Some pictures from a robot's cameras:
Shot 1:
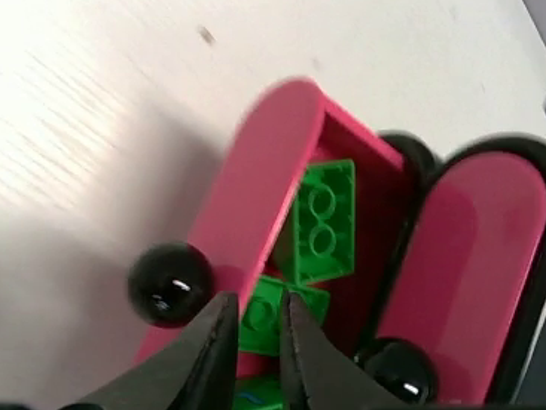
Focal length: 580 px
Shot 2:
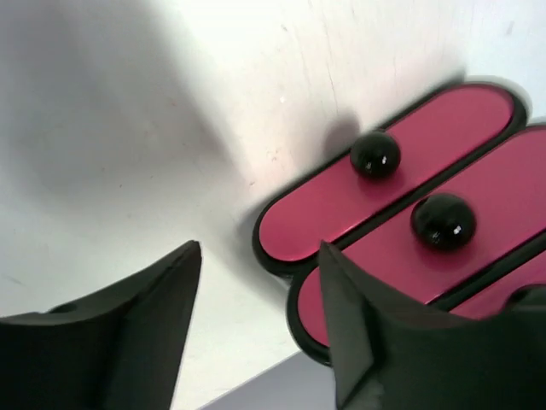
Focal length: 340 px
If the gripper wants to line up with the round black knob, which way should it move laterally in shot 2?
right
